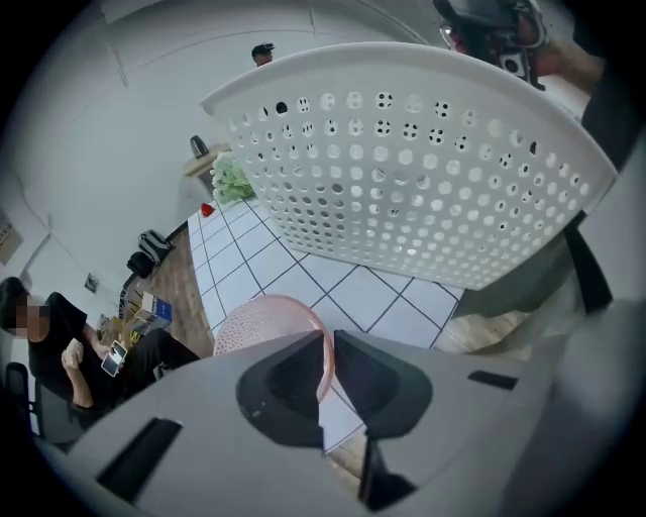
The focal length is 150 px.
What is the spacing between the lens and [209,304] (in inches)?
7.97

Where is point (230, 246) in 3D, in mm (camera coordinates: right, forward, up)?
(-185, 267, 20)

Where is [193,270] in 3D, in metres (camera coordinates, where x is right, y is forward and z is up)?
(-1.358, 1.271, -0.133)

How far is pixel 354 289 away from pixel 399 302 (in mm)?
60

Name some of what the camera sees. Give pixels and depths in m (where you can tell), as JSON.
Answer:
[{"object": "pink cup", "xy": [265, 329]}, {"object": "white gridded mat", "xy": [304, 279], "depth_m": 0.214}]

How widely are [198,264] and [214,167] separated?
25.5cm

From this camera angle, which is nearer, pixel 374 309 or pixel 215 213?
pixel 374 309

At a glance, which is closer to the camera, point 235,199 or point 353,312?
point 353,312

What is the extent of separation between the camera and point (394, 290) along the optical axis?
0.189 metres

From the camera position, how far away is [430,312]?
164mm

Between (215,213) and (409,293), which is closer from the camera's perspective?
(409,293)

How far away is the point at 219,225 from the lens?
0.312 meters

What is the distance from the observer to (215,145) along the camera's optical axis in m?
1.331

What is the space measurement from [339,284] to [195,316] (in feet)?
4.640

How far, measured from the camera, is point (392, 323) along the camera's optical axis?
16.7 cm

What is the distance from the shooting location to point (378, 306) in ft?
0.593

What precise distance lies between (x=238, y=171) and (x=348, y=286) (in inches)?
15.21

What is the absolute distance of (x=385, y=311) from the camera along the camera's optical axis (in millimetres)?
176
